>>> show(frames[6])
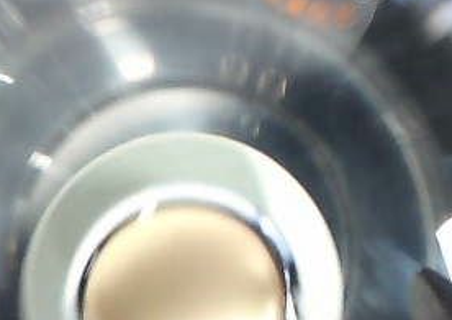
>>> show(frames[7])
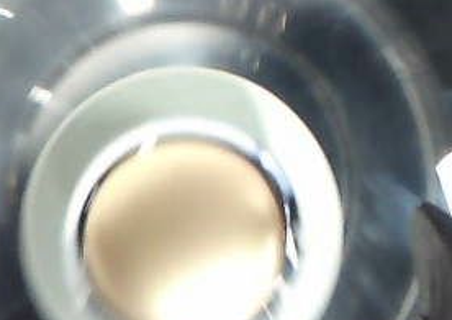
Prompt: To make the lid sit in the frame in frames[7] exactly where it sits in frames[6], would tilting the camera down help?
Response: no

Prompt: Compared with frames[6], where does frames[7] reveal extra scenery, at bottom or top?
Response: bottom

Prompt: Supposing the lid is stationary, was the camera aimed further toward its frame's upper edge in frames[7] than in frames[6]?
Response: no

